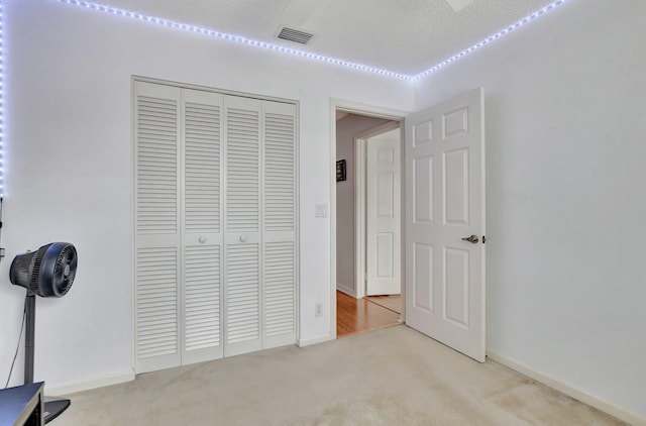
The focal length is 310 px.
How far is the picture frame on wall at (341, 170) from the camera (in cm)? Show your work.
Edge pixels: (341, 159), (341, 181)
Physical size ≈ 32.0 cm
Size in pixels = 181 - 159 = 22 px
Depth = focal length * physical size / size in pixels = 310 * 32.0 / 22 = 450.9 cm
